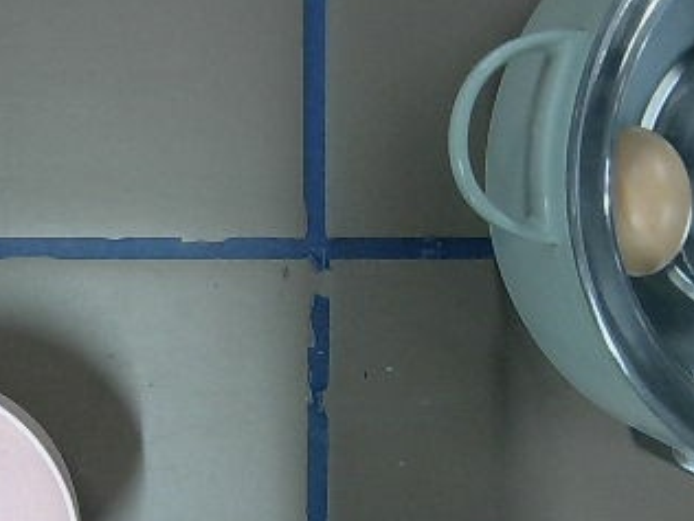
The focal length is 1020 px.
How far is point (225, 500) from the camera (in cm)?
48.2
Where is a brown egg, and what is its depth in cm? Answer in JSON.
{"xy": [651, 196], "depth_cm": 38.7}
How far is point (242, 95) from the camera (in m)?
0.459
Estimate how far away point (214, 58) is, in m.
0.457
